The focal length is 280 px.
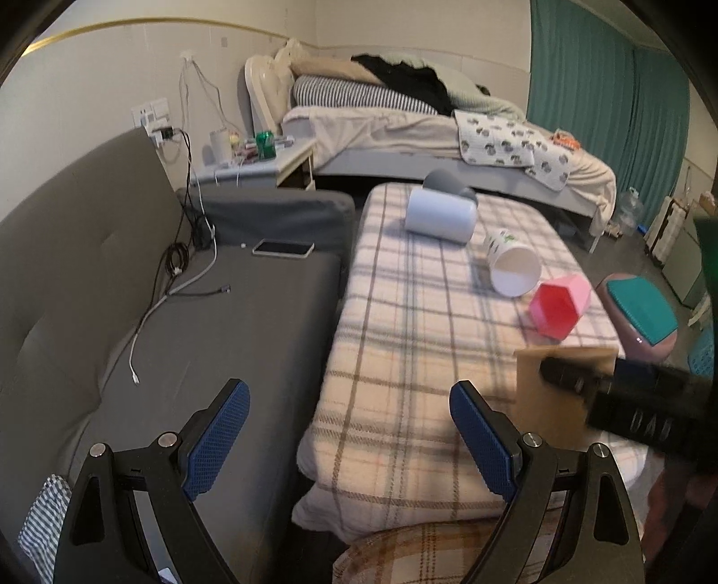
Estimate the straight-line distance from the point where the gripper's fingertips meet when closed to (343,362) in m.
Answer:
0.126

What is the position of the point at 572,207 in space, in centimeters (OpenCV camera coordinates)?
(128.5, -57.7, 111.5)

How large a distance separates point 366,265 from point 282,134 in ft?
4.219

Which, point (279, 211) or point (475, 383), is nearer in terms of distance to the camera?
point (475, 383)

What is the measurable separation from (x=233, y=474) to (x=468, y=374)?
14.31 inches

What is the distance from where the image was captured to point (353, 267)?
0.358 metres

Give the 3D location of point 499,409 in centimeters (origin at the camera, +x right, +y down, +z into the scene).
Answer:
(13.7, 9.2, 21.2)

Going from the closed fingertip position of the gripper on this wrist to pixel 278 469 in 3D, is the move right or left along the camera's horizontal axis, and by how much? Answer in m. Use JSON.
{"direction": "left", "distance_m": 0.109}

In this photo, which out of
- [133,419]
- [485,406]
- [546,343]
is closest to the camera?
[485,406]

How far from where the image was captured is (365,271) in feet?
1.146

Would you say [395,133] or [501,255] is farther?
[395,133]

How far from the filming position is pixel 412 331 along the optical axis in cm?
28.0

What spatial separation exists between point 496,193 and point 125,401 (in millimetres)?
1842

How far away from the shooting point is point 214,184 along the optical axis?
86.4cm

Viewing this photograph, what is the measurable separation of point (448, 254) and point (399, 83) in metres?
1.360

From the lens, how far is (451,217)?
361 millimetres

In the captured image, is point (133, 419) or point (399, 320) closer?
point (399, 320)

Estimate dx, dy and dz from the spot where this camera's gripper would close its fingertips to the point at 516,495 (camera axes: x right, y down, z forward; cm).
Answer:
(4.2, 1.2, -8.3)

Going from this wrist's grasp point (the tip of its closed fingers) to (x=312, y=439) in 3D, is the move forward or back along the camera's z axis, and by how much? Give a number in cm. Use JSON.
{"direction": "forward", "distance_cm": 7.7}

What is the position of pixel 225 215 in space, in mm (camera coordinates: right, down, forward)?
(-356, -267, 712)

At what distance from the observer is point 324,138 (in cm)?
118.5

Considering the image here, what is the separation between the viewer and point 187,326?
1.800 feet

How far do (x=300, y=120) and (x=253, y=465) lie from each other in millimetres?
1427

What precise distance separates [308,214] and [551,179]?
1.299m

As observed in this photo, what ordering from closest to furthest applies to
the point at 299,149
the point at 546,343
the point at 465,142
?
1. the point at 546,343
2. the point at 299,149
3. the point at 465,142

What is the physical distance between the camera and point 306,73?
1.177 meters

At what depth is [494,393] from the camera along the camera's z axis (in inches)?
8.81
